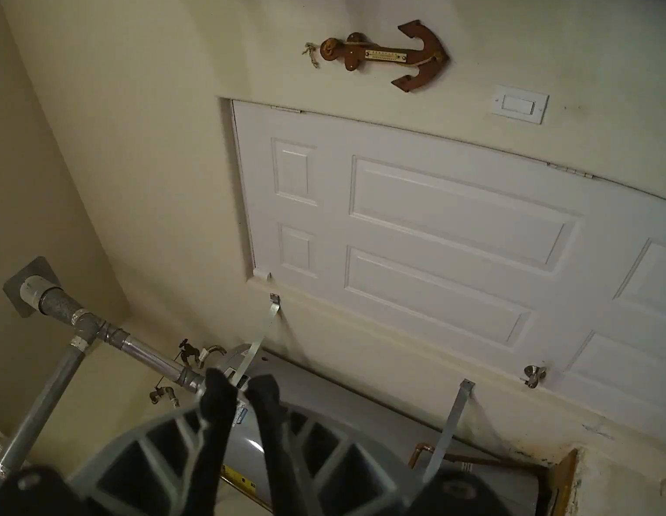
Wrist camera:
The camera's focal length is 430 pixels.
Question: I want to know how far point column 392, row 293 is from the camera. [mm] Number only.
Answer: 1577

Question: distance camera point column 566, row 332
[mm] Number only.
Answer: 1335

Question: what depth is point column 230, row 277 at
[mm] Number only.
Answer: 1940

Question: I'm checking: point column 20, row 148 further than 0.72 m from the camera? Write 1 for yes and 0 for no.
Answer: 1

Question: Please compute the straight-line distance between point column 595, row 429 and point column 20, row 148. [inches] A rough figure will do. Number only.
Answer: 105

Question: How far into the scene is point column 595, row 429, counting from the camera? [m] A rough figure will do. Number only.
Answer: 1.45

